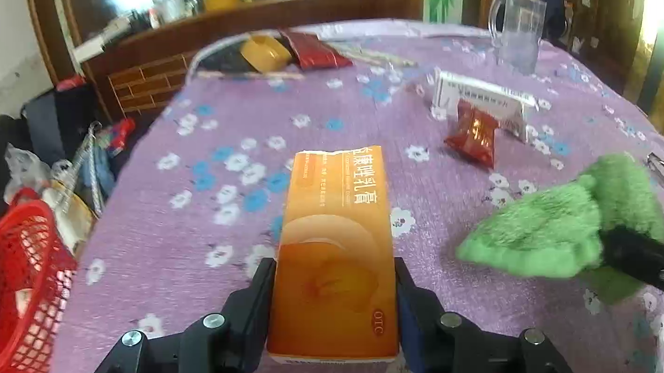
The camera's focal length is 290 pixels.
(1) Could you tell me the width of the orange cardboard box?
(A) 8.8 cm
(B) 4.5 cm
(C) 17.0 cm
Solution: B
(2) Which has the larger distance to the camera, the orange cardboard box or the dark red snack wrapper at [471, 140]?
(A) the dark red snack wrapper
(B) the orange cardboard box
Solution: A
